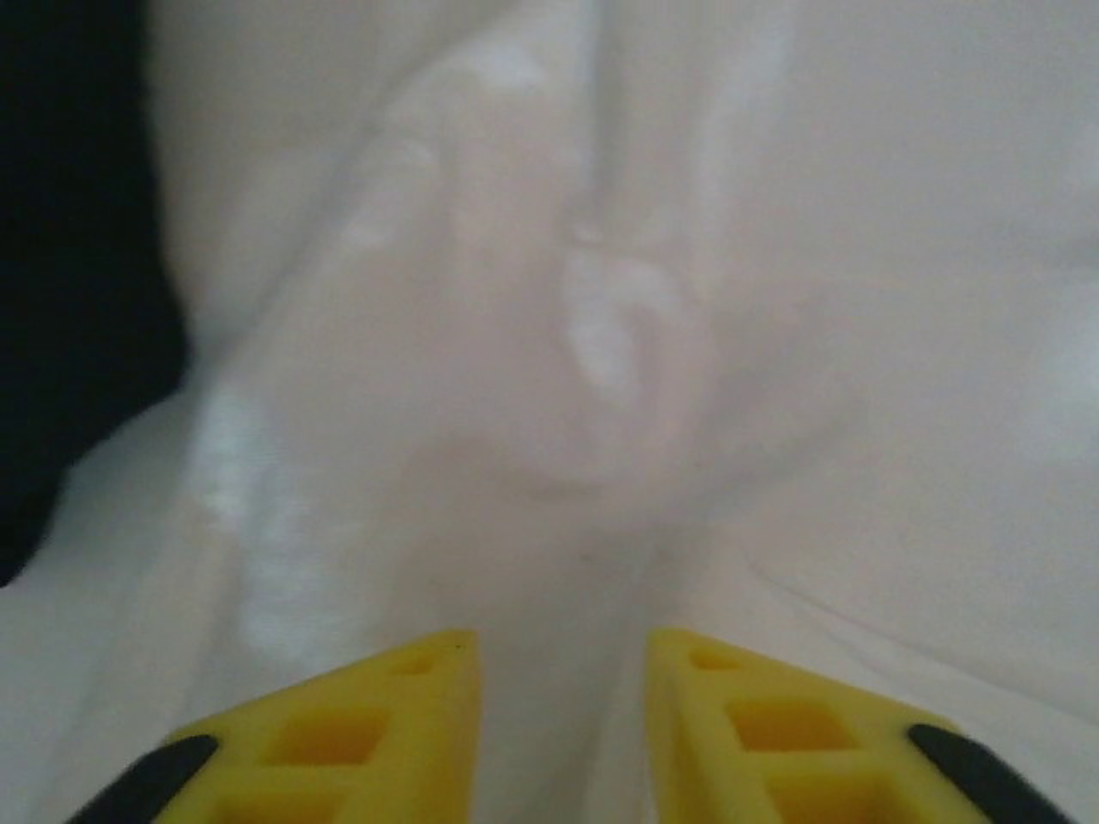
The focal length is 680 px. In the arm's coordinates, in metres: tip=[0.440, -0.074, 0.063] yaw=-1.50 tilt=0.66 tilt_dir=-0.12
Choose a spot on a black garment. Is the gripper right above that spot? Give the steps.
Black garment: at (93, 344)
Going straight down, the gripper lands at: (531, 627)
Offset right in the picture ≈ -0.073 m
Offset up in the picture ≈ 0.047 m
Picture right, in the arm's axes = (cos(yaw), sin(yaw)) = (cos(-1.50), sin(-1.50)) = (0.071, -0.997)
Picture up, in the arm's axes = (-sin(yaw), cos(yaw)) = (0.997, 0.071)
Move = offset right × picture right + offset up × picture up = -0.073 × (0.071, -0.997) + 0.047 × (0.997, 0.071) = (0.042, 0.076) m
Target = tip + move = (0.440, -0.074) + (0.042, 0.076) = (0.482, 0.002) m
Distance to move = √(0.042² + 0.076²) = 0.087 m
Lined up (within 0.02 m)? 0.087 ≥ 0.02, so no
